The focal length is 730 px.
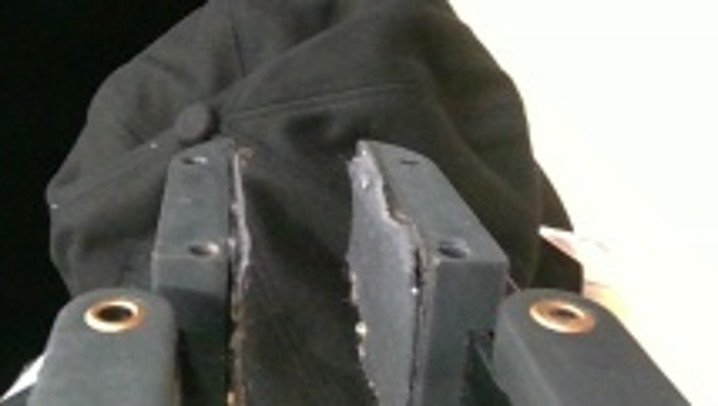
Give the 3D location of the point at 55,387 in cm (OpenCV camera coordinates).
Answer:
(-2.6, 1.6, 5.9)

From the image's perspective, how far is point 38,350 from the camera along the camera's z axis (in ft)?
4.001

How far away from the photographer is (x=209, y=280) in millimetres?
77

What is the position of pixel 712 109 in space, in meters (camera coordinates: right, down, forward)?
(0.185, -0.051, 0.424)

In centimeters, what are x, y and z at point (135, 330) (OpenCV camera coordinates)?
(-2.1, 1.2, 6.8)

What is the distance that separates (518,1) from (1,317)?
1.007 meters

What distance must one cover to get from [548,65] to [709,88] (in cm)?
10.8

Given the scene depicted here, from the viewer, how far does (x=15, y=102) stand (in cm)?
112.4

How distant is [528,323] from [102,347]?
4.1 centimetres

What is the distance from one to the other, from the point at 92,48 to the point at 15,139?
8.10 inches

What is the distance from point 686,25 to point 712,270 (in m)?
0.155

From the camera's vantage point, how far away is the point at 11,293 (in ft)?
3.853

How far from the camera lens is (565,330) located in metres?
0.074

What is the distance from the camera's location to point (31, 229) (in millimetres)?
1179

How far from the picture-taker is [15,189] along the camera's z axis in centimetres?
114.8

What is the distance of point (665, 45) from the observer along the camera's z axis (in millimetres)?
461

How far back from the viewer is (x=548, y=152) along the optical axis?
1.583 ft

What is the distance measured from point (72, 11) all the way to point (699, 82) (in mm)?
1022
